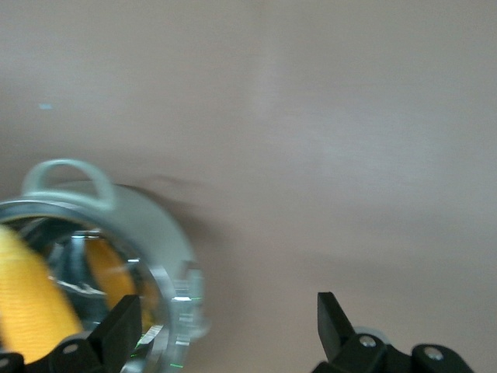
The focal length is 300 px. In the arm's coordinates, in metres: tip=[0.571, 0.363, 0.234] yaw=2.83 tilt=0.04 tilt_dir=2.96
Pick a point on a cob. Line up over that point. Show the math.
Cob: pixel (27, 307)
Spot straight below the gripper: (233, 213)
Gap right in the image ~ -0.171 m
Gap up in the image ~ -0.047 m
Image right, in the arm's axes = (cos(yaw), sin(yaw)) = (cos(2.83), sin(2.83)) = (-0.952, 0.307)
Image up, in the arm's axes = (-sin(yaw), cos(yaw)) = (-0.307, -0.952)
Move = gap right * image right + gap up * image up = -0.171 * (-0.952, 0.307) + (-0.047) * (-0.307, -0.952) = (0.177, -0.008) m
Goal = tip + move = (0.571, 0.363) + (0.177, -0.008) = (0.748, 0.355) m
Distance to move = sqrt(0.177**2 + (-0.008)**2) = 0.177 m
Lined up to begin with (within 0.02 m)? 0.177 >= 0.02, so no
